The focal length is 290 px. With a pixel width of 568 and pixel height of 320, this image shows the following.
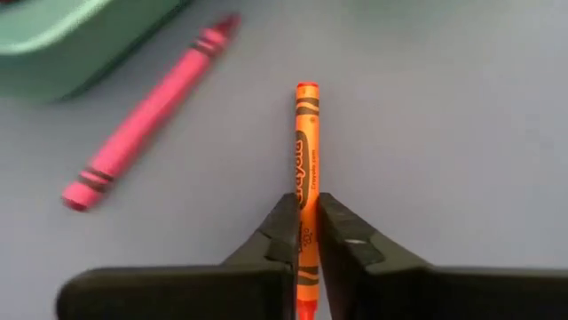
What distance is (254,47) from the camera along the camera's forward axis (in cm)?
11.8

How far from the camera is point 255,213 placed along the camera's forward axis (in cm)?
11.2

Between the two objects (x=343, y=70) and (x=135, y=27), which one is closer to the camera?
(x=135, y=27)

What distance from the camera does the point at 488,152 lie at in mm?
126

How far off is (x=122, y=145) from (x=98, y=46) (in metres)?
0.034

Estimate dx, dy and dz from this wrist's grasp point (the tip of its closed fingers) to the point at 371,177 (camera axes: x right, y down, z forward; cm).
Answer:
(2.6, -1.1, 1.0)

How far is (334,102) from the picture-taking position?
4.73 inches

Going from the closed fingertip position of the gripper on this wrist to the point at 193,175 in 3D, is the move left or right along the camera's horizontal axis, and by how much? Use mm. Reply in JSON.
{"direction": "left", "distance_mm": 44}

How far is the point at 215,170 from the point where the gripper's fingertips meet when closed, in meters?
0.039

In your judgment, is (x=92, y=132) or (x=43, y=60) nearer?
(x=43, y=60)

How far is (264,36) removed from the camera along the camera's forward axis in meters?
0.119

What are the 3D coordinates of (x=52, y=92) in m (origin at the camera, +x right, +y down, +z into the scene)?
(-0.077, -0.022, 0.095)

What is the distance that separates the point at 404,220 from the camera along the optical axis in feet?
0.389

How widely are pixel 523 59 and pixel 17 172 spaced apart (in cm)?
21.6

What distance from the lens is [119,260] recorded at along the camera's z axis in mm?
104

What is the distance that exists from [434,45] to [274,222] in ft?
0.362

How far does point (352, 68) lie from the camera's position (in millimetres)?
123

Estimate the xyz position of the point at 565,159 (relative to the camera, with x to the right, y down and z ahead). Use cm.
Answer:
(12.8, 0.0, 13.0)

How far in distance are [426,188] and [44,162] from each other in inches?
5.84

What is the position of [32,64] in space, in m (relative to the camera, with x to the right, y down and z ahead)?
(-0.064, -0.024, 0.074)

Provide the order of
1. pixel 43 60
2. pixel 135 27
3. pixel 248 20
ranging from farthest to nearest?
pixel 248 20 > pixel 135 27 > pixel 43 60

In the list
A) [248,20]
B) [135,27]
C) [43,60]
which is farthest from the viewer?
[248,20]

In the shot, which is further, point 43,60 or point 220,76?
point 220,76

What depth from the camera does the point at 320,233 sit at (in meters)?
0.093

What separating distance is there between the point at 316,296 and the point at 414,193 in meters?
0.059

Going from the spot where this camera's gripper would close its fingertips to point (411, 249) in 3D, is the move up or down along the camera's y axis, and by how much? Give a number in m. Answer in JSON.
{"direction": "down", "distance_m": 0.018}

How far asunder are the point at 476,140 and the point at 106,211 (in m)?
0.154
